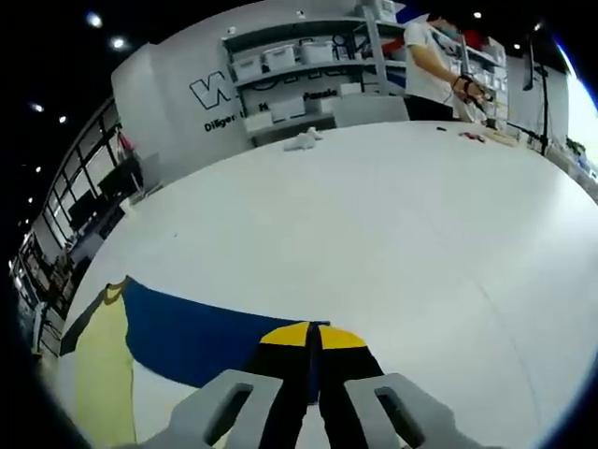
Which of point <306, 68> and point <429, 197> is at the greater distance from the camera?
Point <306, 68> is the more distant one.
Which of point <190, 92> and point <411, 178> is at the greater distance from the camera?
Point <190, 92> is the more distant one.
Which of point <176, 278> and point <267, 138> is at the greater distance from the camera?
Point <267, 138> is the more distant one.
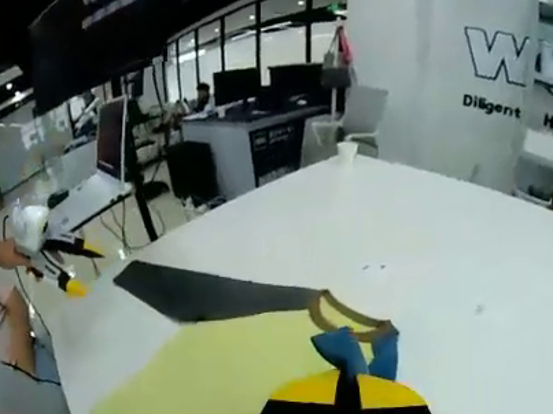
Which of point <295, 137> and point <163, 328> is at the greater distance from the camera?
Point <295, 137> is the more distant one.
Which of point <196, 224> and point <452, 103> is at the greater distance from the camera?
Point <452, 103> is the more distant one.
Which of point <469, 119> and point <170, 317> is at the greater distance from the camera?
Point <469, 119> is the more distant one.
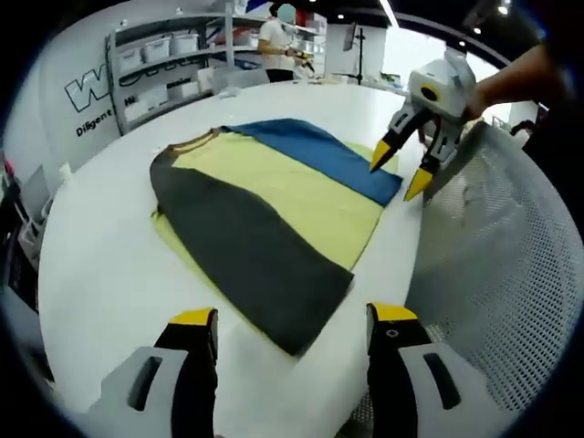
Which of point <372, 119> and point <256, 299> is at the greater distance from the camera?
Point <372, 119> is the more distant one.
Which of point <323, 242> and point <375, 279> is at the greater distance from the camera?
Point <323, 242> is the more distant one.
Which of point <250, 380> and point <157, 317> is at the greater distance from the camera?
Point <157, 317> is the more distant one.
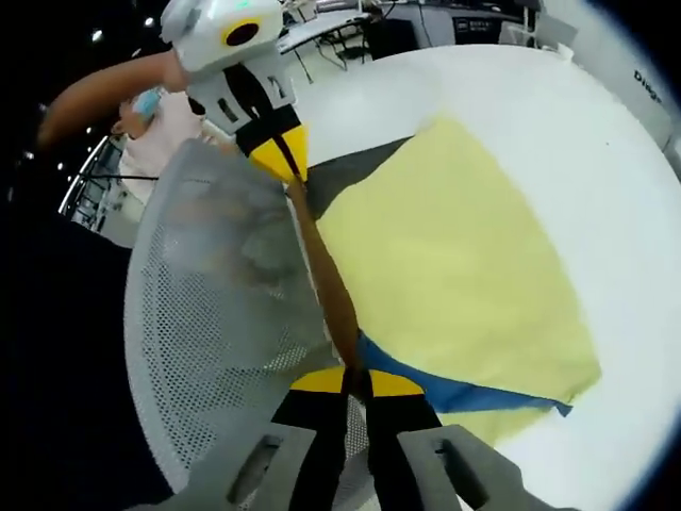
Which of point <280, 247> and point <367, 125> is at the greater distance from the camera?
Point <367, 125> is the more distant one.
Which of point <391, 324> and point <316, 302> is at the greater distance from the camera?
Point <316, 302> is the more distant one.
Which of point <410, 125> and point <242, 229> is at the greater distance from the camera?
Point <410, 125> is the more distant one.
